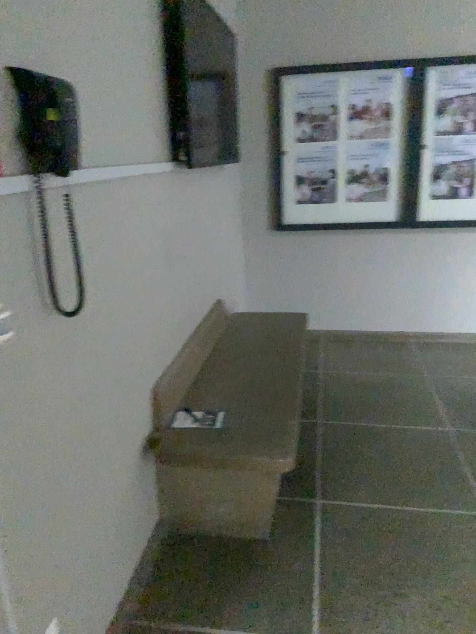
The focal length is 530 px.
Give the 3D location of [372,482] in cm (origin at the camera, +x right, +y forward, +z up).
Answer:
(61, 238, -78)

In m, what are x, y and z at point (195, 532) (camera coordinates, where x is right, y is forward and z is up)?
(-0.16, 2.08, -0.88)

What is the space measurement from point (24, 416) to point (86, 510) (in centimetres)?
46

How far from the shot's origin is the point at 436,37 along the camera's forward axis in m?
3.51

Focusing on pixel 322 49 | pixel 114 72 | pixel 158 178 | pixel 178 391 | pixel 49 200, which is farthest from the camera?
pixel 322 49

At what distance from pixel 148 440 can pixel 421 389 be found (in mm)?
1956

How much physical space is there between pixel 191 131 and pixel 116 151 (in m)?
0.75

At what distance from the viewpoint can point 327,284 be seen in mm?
4113

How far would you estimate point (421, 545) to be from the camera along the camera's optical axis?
2.00 m

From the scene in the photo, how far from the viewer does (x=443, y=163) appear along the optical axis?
371 centimetres

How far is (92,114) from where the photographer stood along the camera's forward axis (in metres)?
1.48

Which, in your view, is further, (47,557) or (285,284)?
(285,284)

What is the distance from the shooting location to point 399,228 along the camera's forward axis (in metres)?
3.90

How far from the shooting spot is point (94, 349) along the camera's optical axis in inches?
60.1

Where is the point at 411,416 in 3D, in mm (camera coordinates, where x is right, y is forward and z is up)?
(976, 2955, -593)

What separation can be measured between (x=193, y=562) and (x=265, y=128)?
2.96m

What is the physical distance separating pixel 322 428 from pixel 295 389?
62 cm

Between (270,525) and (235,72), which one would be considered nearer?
(270,525)

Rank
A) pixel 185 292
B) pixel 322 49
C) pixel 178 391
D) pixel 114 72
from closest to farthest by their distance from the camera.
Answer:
pixel 114 72 → pixel 178 391 → pixel 185 292 → pixel 322 49

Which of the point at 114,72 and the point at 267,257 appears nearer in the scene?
the point at 114,72

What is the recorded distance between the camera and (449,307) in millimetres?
3982

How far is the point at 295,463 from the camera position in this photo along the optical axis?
254 cm

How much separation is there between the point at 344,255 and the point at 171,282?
2.08 meters
